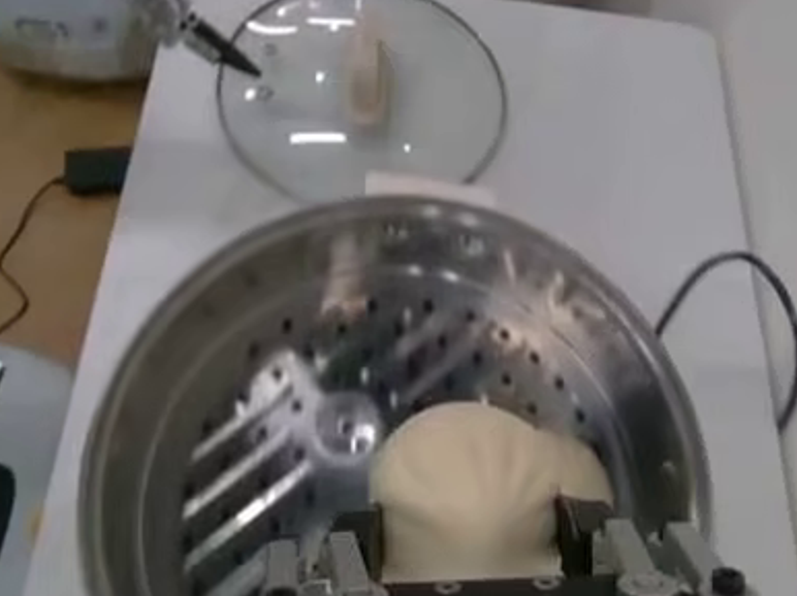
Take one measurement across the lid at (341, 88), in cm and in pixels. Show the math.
Actual span ≈ 27.2 cm
Opposite edges: (220, 106), (496, 67)
Span in the image = √((496 − 220)² + (106 − 67)²) = 279 px
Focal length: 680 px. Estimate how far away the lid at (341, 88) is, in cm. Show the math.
Distance = focal length × actual span / span in the image = 680 × 27.2 / 279 = 66.3 cm
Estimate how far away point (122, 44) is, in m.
1.501
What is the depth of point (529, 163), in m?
0.652
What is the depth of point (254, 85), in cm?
65.5
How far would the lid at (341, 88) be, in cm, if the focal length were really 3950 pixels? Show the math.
Distance = focal length × actual span / span in the image = 3950 × 27.2 / 279 = 385.1 cm
